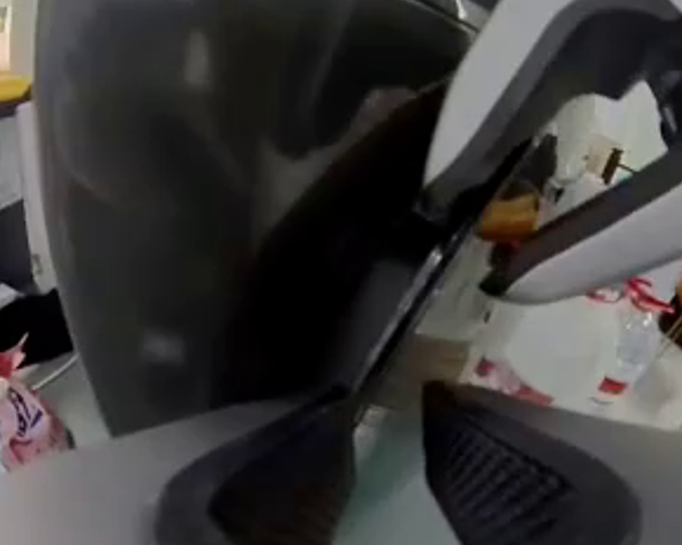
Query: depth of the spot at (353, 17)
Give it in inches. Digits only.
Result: 4.0
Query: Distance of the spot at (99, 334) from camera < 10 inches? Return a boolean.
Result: true
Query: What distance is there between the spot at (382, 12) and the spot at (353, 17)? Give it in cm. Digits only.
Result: 1.1
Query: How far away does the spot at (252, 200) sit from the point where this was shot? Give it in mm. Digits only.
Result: 113
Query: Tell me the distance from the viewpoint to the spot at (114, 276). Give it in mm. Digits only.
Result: 106
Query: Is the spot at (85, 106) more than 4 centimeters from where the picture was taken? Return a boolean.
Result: true
